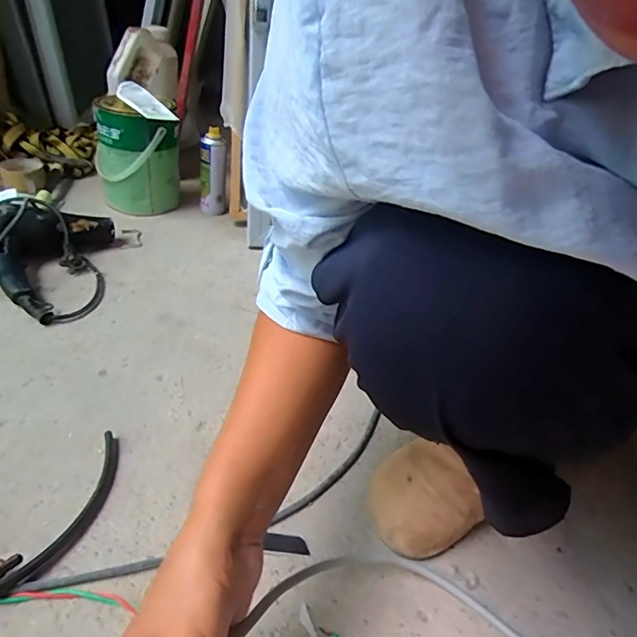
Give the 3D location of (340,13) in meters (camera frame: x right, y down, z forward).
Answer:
(0.007, -0.095, 0.146)

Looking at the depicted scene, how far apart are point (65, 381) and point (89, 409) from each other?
0.057 metres

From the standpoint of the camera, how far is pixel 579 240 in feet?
0.443

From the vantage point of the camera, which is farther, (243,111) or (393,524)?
(243,111)

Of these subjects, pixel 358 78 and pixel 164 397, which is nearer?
pixel 358 78

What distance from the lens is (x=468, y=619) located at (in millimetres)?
394

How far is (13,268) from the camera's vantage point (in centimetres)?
68.6

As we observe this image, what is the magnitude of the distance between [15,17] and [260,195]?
1195mm

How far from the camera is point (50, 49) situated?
1.111 metres

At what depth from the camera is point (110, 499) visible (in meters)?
0.440

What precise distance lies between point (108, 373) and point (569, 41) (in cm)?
57.0

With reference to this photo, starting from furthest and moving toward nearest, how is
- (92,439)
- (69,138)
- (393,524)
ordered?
(69,138), (92,439), (393,524)

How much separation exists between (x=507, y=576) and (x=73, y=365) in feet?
1.729

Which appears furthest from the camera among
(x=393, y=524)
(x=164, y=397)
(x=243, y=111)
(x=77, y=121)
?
(x=77, y=121)

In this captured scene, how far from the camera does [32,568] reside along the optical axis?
0.379m

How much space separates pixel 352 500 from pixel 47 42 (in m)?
1.238

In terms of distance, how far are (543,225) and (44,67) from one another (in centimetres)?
134.7

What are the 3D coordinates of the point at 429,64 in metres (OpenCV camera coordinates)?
(0.031, -0.071, 0.129)

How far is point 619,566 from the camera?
446mm

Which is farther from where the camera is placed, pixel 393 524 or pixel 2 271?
pixel 2 271

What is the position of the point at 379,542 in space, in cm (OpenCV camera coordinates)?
(5.7, 21.0, 43.7)

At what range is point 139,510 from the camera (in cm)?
44.0

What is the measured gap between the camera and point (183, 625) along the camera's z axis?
0.243 metres
